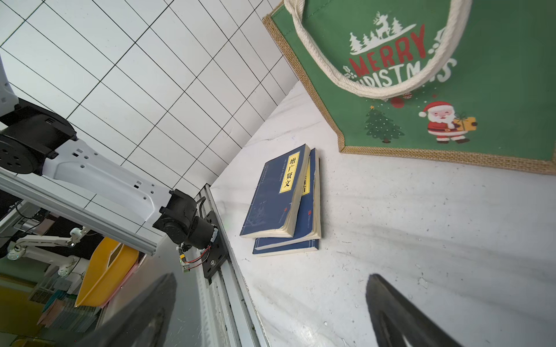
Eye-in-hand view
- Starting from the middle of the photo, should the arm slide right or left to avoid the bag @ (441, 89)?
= left
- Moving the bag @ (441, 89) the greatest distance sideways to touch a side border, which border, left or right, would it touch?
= left
